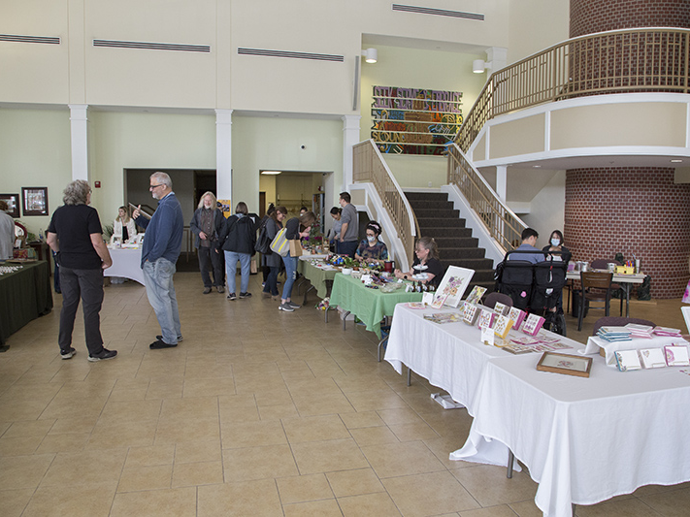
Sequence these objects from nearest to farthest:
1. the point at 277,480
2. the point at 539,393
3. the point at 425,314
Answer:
1. the point at 539,393
2. the point at 277,480
3. the point at 425,314

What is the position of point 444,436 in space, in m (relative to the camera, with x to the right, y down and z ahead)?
(0.73, 1.30, 3.98)

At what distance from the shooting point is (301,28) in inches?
481

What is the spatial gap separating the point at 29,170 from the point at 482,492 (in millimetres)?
12286

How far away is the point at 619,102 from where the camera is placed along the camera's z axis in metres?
8.11

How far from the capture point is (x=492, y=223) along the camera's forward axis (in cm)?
1010

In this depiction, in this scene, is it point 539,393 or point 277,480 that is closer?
point 539,393

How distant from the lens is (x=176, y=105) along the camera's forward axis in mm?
11829

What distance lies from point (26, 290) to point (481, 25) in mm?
11197

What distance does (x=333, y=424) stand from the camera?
4190 millimetres

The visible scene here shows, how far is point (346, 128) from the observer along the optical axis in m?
12.7

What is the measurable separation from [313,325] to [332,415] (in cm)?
315

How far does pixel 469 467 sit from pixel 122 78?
36.2 ft

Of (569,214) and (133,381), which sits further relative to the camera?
(569,214)

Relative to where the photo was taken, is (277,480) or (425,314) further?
(425,314)

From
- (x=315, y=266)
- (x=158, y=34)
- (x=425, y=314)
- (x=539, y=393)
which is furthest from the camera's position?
(x=158, y=34)

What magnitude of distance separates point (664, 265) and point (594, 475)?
8.82 metres

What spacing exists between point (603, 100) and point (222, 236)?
641 cm

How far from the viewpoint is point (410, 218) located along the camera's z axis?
354 inches

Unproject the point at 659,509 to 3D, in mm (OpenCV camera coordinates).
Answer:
(1749, 1398, 3010)

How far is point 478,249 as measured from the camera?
995 cm

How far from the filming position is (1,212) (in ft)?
26.4

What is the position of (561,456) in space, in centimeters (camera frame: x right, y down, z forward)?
(103, 94, 259)
